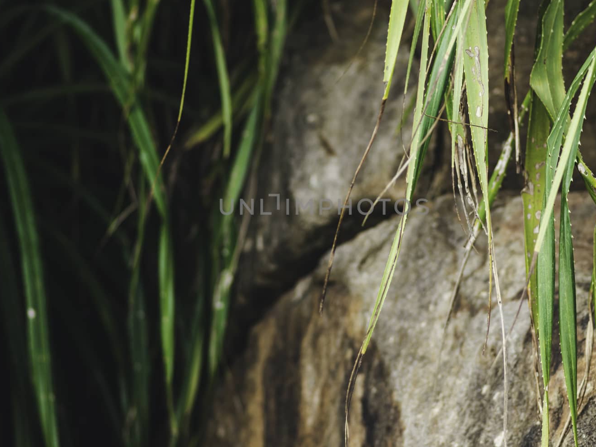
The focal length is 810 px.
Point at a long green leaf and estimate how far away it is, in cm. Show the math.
Pixel: (152, 178)
Edge pixels: (74, 15), (173, 431)
Apparent size = sqrt((173 - 74)**2 + (431 - 15)**2) = 428 px
Actual size ~ 62.0 cm
Depth = focal length * actual size / apparent size = 810 * 62.0 / 428 = 117.3 cm
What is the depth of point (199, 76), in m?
1.388
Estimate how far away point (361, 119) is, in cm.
118.5
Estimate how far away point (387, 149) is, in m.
1.138
